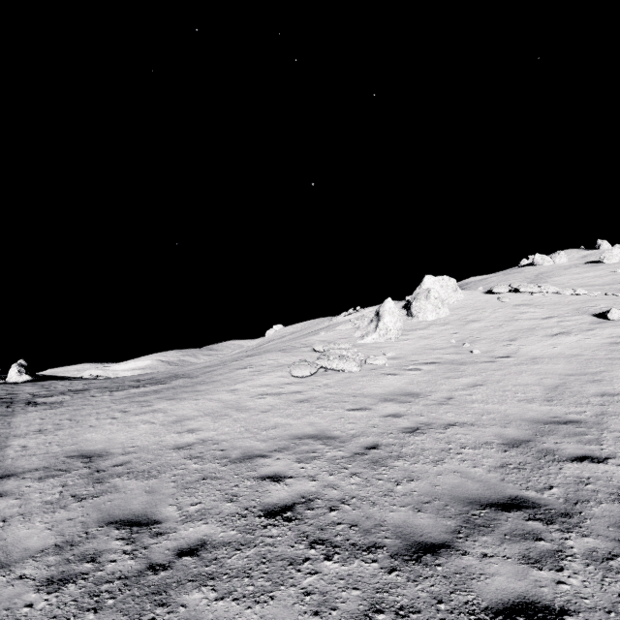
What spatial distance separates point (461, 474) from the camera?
5.70 meters

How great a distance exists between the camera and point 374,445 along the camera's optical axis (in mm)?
7133

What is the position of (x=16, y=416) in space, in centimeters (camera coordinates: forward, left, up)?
(1345, 1272, -460)

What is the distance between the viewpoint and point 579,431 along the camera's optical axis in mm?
6871

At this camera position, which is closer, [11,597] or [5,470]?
[11,597]

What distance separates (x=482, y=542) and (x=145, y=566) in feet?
14.3

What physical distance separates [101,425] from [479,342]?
16.7m

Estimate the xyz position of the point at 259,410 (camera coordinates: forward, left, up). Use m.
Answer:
(10.25, 1.68, -3.32)

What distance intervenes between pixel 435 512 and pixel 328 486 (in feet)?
5.93

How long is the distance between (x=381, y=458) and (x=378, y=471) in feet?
1.68

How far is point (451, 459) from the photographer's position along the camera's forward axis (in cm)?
623

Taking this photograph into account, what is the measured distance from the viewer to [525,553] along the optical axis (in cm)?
370

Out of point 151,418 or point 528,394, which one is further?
point 151,418

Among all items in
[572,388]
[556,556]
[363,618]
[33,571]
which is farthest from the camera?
[572,388]

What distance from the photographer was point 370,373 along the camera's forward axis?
13.1 meters

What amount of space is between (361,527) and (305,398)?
667 centimetres

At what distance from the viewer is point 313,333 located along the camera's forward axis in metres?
24.5

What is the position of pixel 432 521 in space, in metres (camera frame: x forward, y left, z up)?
(4.44, -1.76, -3.03)

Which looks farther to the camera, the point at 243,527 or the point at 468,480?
the point at 468,480

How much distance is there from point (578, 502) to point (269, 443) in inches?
232

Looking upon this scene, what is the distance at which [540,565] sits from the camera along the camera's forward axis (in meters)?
3.51

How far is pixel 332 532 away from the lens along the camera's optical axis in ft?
14.4

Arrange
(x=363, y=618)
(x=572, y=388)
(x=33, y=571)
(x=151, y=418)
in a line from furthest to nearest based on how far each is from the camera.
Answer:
(x=151, y=418) > (x=572, y=388) > (x=33, y=571) > (x=363, y=618)
